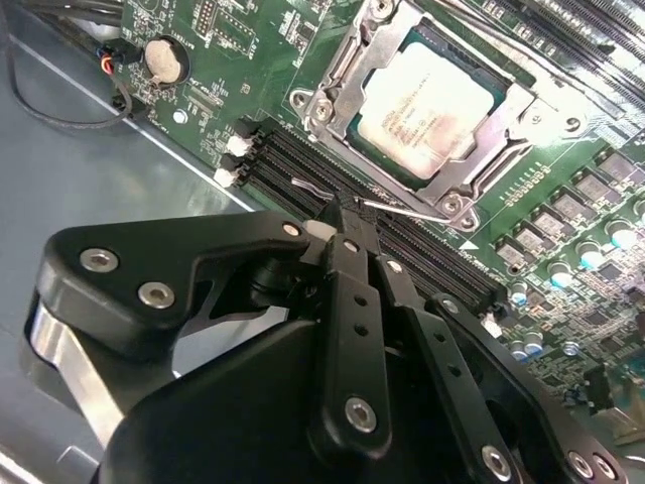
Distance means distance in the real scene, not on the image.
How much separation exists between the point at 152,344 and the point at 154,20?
0.18 metres

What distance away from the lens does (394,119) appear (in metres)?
0.16

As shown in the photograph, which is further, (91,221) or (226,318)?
(91,221)

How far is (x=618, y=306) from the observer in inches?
6.91

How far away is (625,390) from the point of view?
18.6cm

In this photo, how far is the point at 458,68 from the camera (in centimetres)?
14.3

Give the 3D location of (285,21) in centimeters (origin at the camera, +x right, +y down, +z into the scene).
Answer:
(-1.4, -9.0, 16.4)

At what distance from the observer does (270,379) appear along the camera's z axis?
69 mm

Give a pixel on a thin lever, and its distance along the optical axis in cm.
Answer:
[405, 211], 18.9 cm

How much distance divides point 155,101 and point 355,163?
0.11 meters

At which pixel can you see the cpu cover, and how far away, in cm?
(348, 71), 15.9 cm

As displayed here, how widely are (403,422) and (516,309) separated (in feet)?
0.47

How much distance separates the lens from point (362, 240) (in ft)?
0.42

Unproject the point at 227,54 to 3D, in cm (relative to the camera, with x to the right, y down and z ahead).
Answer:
(-4.2, -8.4, 18.1)

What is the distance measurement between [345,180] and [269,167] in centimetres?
3.9

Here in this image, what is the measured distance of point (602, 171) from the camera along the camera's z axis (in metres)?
0.15

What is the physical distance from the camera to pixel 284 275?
10.8 centimetres

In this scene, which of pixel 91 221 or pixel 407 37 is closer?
pixel 407 37

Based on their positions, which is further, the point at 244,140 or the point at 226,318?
the point at 244,140
